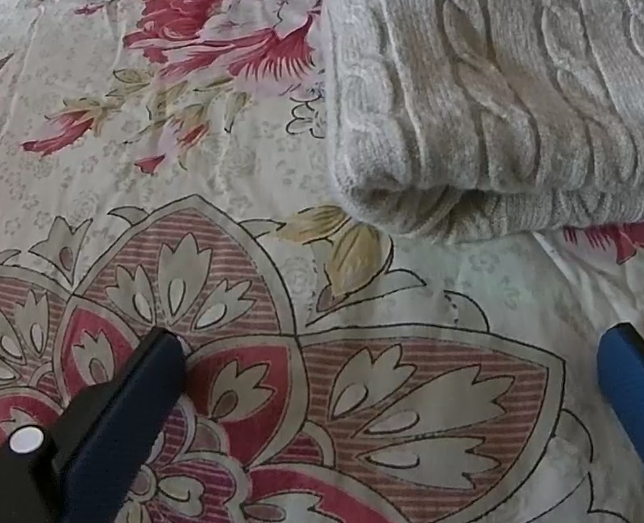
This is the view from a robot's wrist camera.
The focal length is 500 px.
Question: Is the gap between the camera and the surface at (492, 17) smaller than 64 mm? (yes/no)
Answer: no

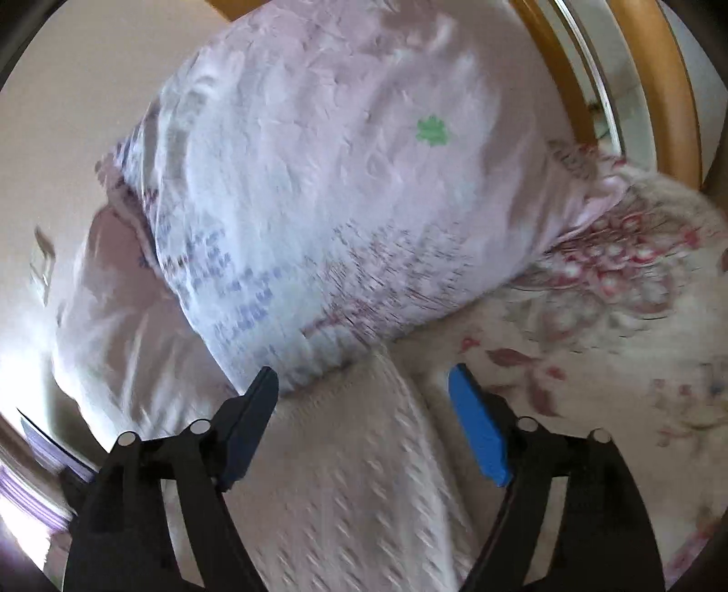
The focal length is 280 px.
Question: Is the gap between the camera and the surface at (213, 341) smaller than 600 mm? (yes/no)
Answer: yes

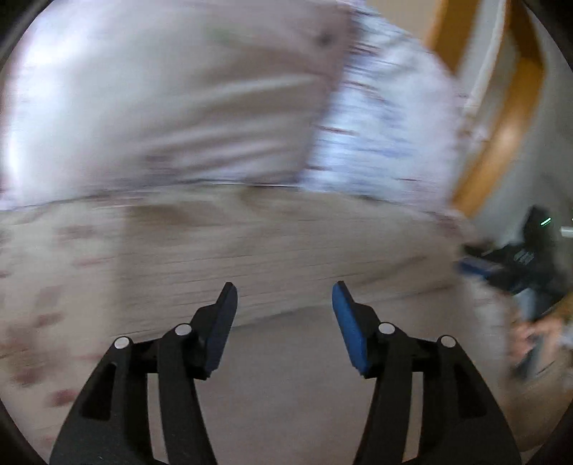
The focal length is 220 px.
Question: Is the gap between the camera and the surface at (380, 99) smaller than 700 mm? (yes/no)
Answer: yes

